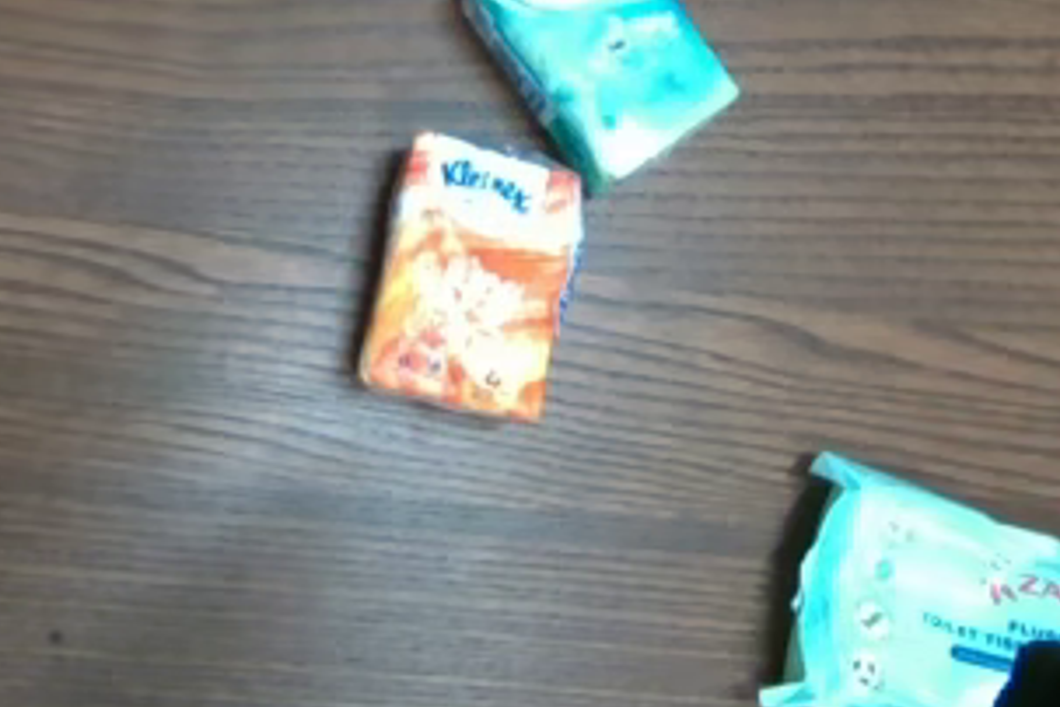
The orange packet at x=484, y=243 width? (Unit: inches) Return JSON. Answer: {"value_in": 2.1}
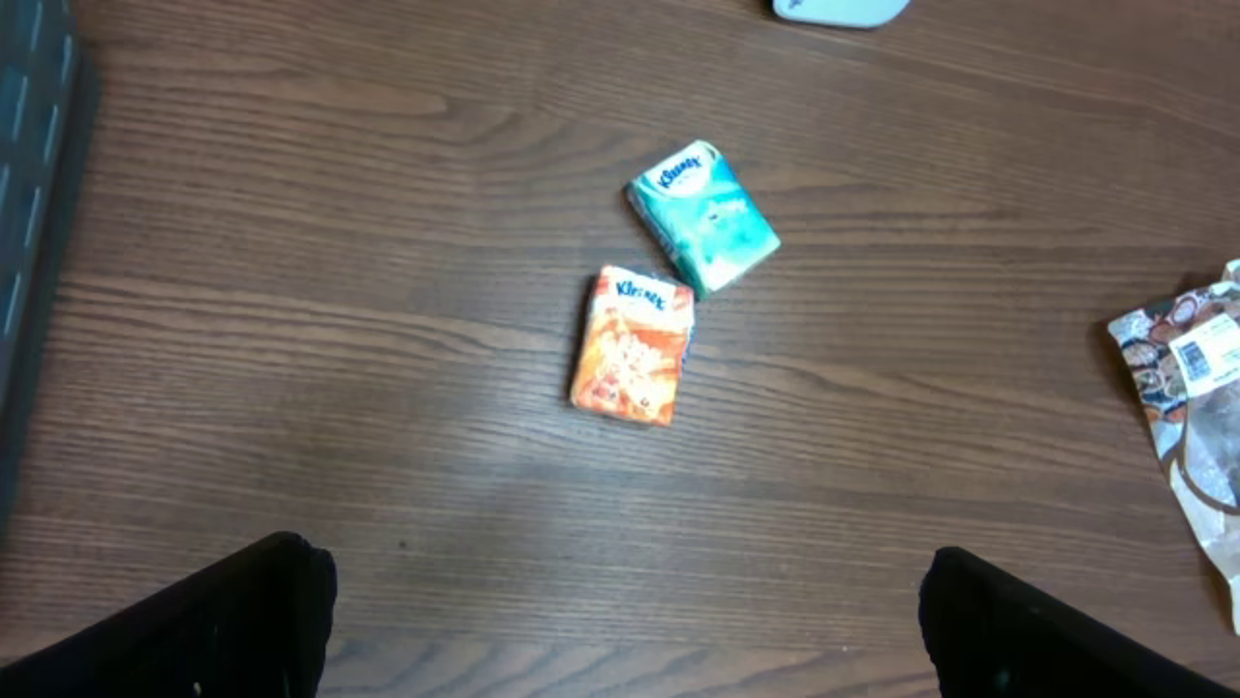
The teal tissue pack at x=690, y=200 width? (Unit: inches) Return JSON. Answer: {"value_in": 2.1}
